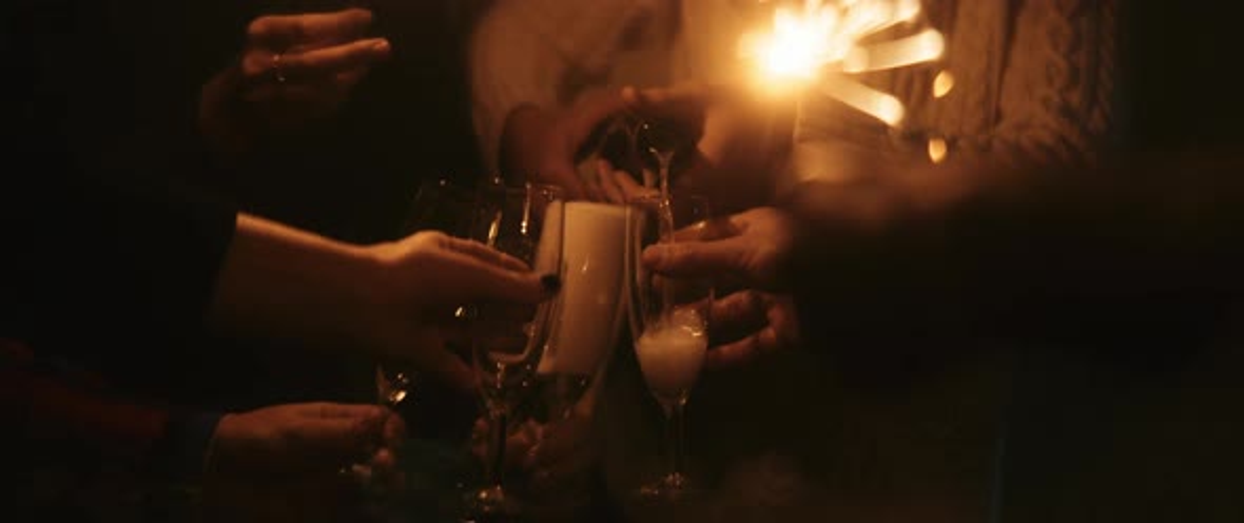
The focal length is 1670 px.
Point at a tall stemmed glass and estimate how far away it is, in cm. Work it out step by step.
Pixel: (513, 323)
Opposite edges: (492, 513), (530, 184)
Span in pixels = sqrt((530 - 492)**2 + (513 - 184)**2) = 331 px
Real span ~ 22.0 cm
Distance from the camera = focal length * real span / span in pixels = 1670 * 22.0 / 331 = 111.0 cm
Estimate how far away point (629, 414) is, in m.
1.385
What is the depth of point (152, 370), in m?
1.524
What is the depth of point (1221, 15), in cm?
126.8
